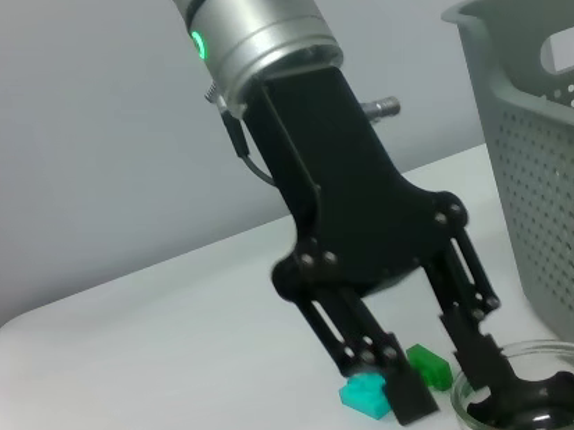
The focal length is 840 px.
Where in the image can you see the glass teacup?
(539,427)

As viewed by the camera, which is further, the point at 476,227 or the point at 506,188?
the point at 476,227

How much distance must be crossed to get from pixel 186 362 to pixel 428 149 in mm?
408

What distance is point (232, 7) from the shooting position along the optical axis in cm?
39.8

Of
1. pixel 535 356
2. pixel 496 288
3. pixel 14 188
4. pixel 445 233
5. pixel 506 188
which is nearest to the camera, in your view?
pixel 445 233

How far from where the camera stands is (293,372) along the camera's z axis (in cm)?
56.6

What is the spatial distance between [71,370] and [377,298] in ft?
0.81

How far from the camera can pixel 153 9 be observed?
31.28 inches

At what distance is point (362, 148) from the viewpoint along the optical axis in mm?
382

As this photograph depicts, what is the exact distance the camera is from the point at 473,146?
0.92 metres

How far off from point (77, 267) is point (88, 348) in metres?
0.17

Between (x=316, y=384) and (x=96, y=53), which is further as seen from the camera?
(x=96, y=53)

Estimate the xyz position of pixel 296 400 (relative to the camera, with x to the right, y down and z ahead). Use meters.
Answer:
(0.006, 0.116, 0.535)

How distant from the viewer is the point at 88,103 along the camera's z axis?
806mm

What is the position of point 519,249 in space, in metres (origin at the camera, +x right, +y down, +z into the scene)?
(0.142, 0.021, 0.522)

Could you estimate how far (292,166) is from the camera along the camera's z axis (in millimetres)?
376

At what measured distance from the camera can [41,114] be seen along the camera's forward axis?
0.80 meters
